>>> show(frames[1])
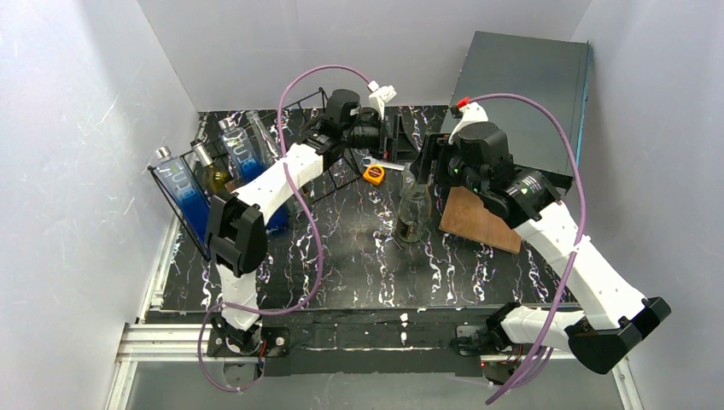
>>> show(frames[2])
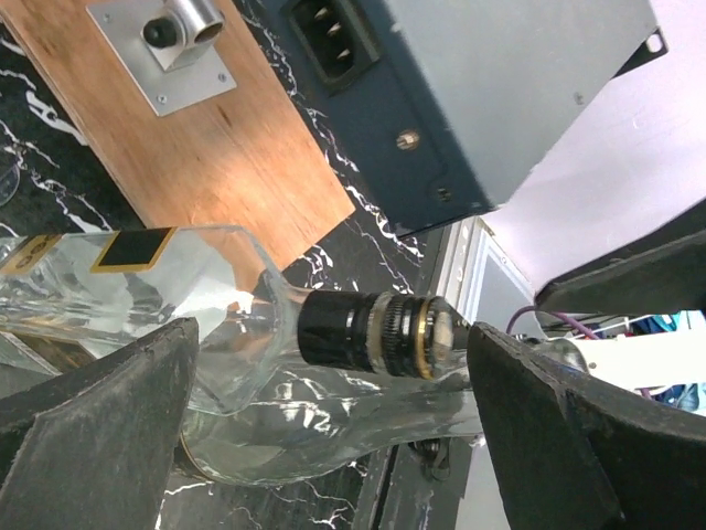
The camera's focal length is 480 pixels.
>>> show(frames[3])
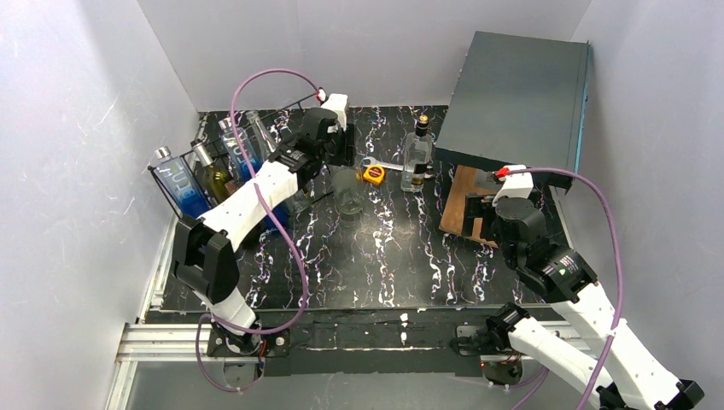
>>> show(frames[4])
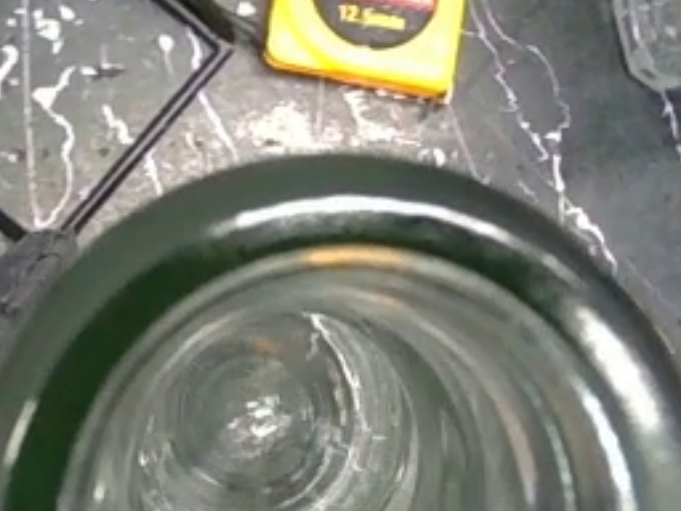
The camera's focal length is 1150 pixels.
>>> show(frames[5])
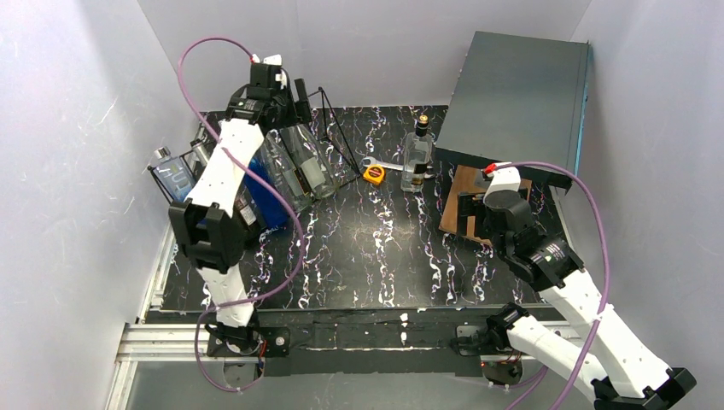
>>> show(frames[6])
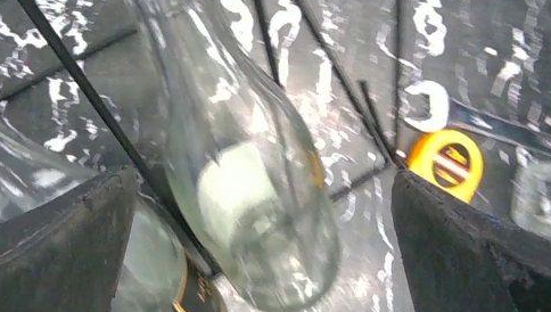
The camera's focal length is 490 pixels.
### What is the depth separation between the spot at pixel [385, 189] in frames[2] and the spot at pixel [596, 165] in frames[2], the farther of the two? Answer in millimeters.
463 mm

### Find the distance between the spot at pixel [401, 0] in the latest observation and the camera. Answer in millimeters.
410 mm

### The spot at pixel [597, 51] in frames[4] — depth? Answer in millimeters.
371 mm

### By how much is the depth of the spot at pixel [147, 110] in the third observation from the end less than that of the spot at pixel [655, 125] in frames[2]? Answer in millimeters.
220 mm

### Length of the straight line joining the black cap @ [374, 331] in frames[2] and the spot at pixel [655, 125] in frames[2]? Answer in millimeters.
563 mm

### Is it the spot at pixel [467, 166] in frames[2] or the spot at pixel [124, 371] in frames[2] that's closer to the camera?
The spot at pixel [124, 371] in frames[2]

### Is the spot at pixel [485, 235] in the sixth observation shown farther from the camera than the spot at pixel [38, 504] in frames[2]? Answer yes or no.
Yes

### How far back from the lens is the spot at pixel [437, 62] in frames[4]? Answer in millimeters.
340 mm

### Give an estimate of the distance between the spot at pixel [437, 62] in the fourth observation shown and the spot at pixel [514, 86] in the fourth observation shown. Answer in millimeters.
37 mm

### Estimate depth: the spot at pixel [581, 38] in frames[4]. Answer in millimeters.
370 mm

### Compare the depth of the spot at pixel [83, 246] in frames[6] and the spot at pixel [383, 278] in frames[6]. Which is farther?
The spot at pixel [383, 278] in frames[6]

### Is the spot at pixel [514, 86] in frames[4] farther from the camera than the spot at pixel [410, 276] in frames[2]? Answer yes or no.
No

